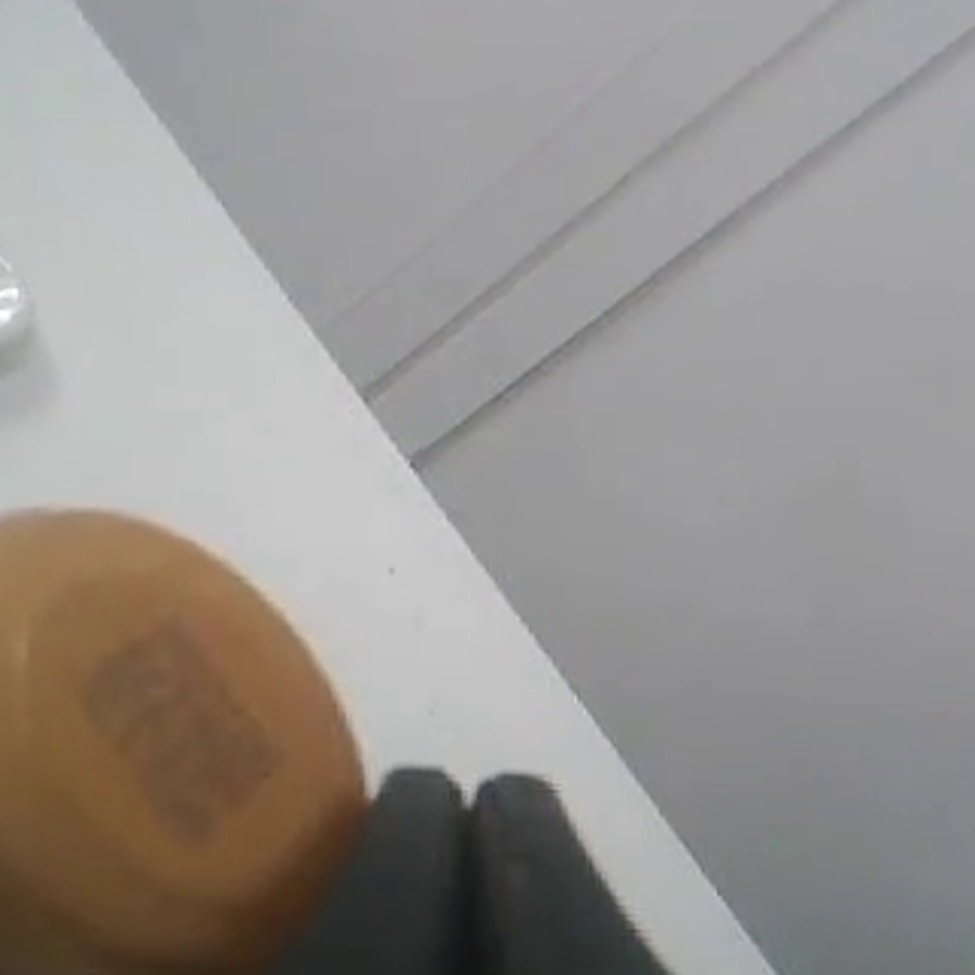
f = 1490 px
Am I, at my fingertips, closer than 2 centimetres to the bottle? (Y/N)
N.
